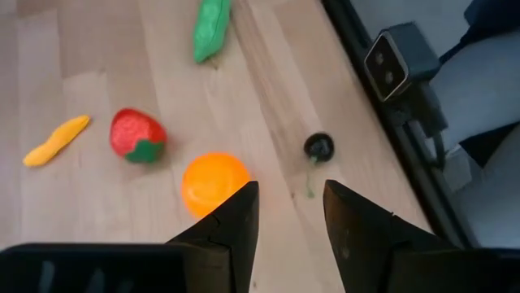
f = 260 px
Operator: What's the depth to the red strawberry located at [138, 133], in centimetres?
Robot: 20 centimetres
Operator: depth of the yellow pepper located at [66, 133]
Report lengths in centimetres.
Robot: 24 centimetres
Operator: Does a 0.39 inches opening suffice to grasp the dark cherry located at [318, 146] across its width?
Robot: nope
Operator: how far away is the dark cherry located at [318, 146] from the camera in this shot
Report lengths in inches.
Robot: 8 inches
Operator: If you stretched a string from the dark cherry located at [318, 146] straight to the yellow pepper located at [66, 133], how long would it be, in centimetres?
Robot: 23 centimetres
